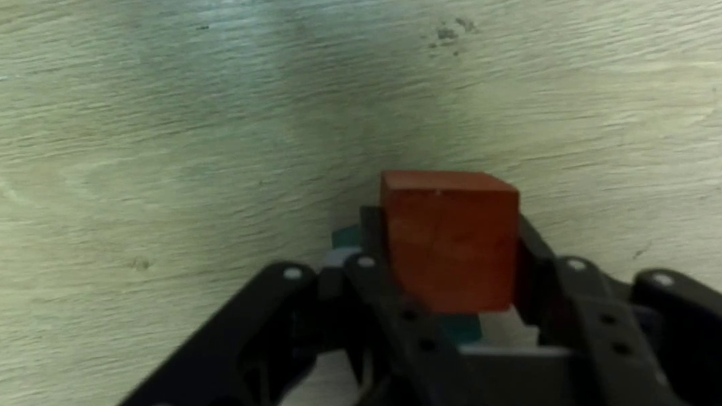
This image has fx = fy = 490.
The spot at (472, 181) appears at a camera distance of 0.165 m.
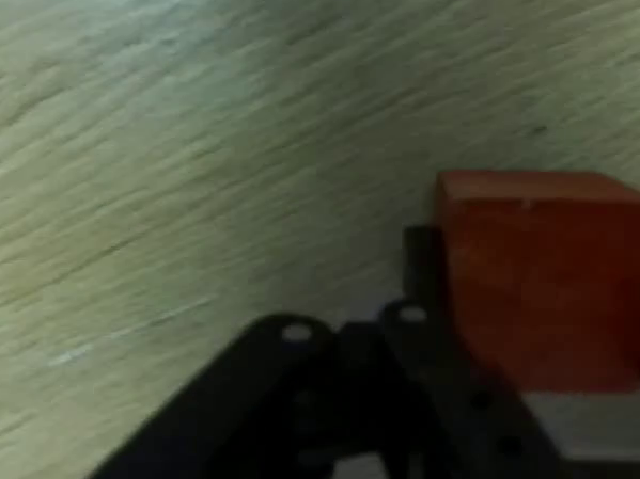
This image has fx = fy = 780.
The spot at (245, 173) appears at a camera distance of 0.188 m.
